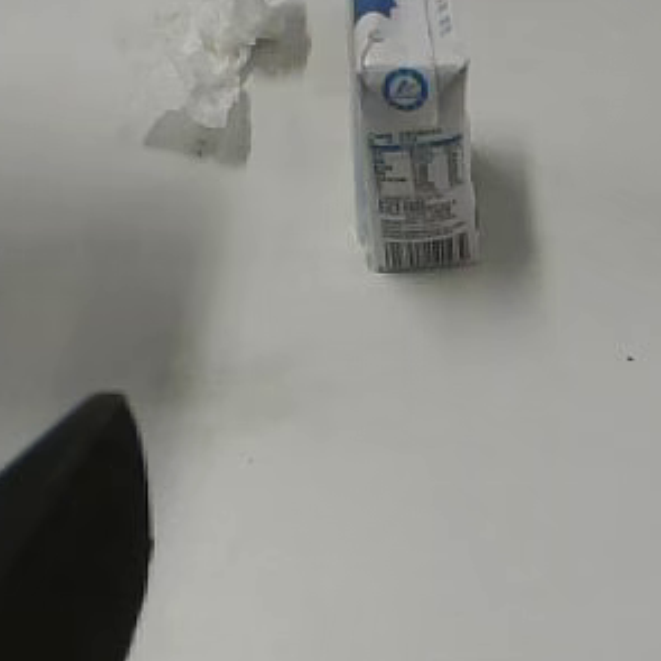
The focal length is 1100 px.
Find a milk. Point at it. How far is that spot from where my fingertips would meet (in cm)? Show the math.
Where the fingertips would meet: pixel (428, 478), depth: about 12.1 cm
Milk: pixel (415, 124), depth: about 32.0 cm
Ahead = object depth - fingertip depth = 32.0 - 12.1 = 19.9 cm
Right of the fingertips: about -0.6 cm
Down from the fingertips: about -6.2 cm
Distance = sqrt(ahead^2 + right^2 + down^2) = sqrt(19.9^2 + (-0.6)^2 + (-6.2)^2) = 20.9 cm
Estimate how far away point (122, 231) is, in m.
0.40
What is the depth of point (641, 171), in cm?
41.5
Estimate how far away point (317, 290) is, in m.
0.38
